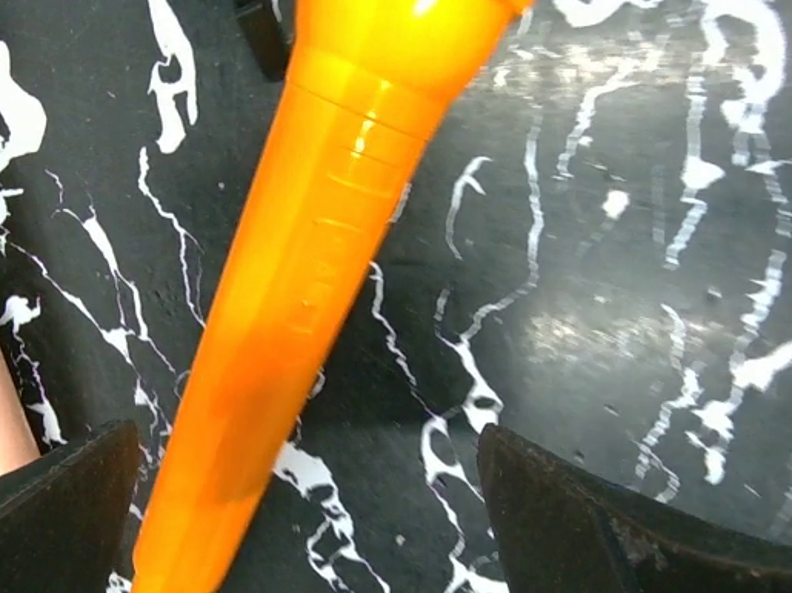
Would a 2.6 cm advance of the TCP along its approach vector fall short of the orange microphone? Yes.
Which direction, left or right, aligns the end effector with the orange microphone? To bring the tool in line with the orange microphone, nudge it right.
